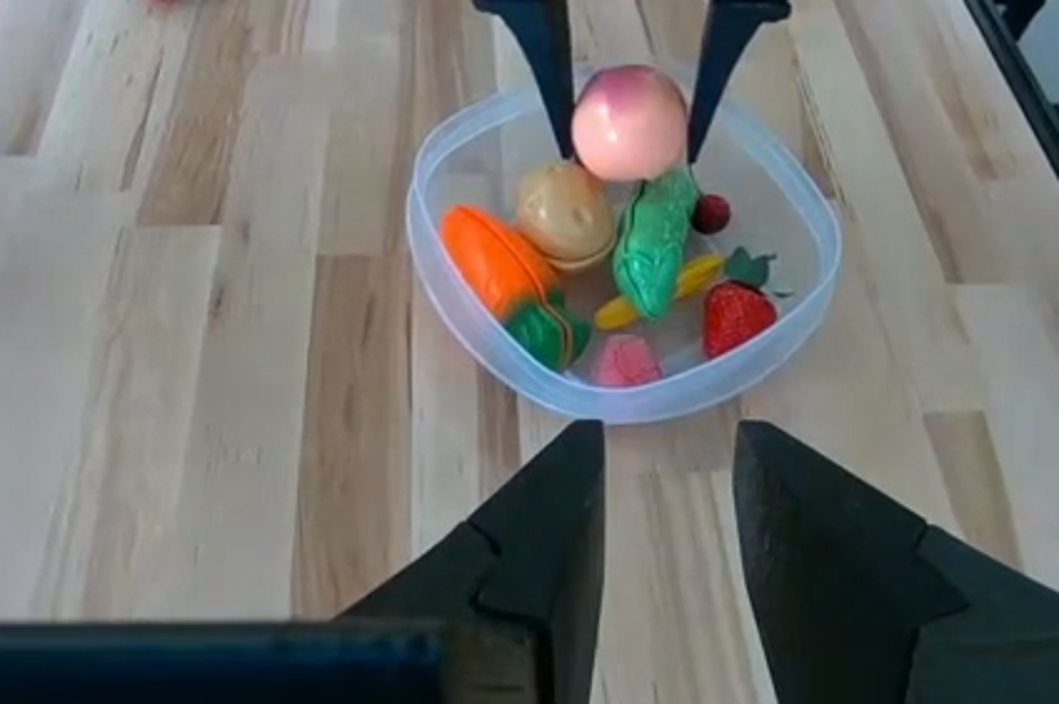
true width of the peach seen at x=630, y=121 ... 47 millimetres
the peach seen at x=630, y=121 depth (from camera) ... 325 millimetres
